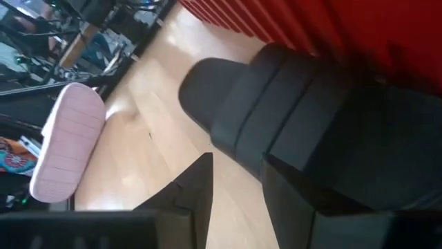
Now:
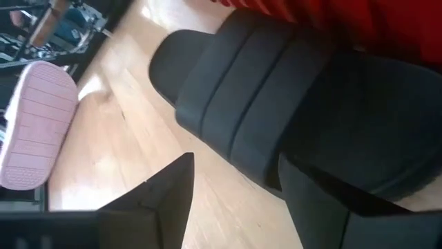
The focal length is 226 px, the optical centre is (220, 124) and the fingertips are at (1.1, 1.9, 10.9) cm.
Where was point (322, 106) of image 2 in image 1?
[347, 134]
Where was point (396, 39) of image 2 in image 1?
[412, 72]
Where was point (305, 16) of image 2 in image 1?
[328, 50]
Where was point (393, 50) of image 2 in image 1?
[410, 82]
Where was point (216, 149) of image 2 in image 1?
[248, 170]
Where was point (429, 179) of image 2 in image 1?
out of view
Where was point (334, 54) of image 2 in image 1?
[356, 88]
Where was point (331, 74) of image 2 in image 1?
[354, 105]
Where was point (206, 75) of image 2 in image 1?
[241, 103]
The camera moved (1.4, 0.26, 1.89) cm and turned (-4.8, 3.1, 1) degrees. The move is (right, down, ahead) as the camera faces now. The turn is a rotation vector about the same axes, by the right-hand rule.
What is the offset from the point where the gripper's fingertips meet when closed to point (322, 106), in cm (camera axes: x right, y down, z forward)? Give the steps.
In image 1: (347, 134)
Lens distortion: small
Without the rotation = (347, 134) rotated by (4.8, -3.1, -1) degrees = (331, 113)
Parallax in x = 331 - 322 = 9 px, too small to triangulate
Estimated depth: about 12.4 cm
Right of the camera = (x - centre x) * depth / focal length = (322 - 220) * 12.4 / 226 = 5.6 cm
Down from the camera = (y - centre y) * depth / focal length = (106 - 124) * 12.4 / 226 = -1.0 cm
From the fingertips = (right, down, depth) - fingertips = (5.6, -1.0, 12.4) - (1.1, 1.9, 10.9) = (4.5, -2.9, 1.5) cm
Between the fingers? no
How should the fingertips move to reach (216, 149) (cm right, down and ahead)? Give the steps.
In image 1: (248, 170)
Lens distortion: small
Without the rotation = (248, 170) rotated by (4.8, -3.1, -1) degrees = (236, 150)
Parallax in x = 236 - 216 = 20 px
Pixels from centre = 236 - 220 = 16 px
Depth = (focal length * move right - pixels from centre * move ahead) / parallax = (226 * 1.4 - 16 * 1.89) / 20 = (316.4 - 30.24) / 20 = 286.16 / 20 = 14.3 cm
Right of the camera = (x - centre x) * depth / focal length = (216 - 220) * 14.3 / 226 = -0.3 cm
Down from the camera = (y - centre y) * depth / focal length = (149 - 124) * 14.3 / 226 = 1.6 cm
From the fingertips = (right, down, depth) - fingertips = (-0.3, 1.6, 14.3) - (1.1, 1.9, 10.9) = (-1.4, -0.3, 3.4) cm
Between the fingers? no
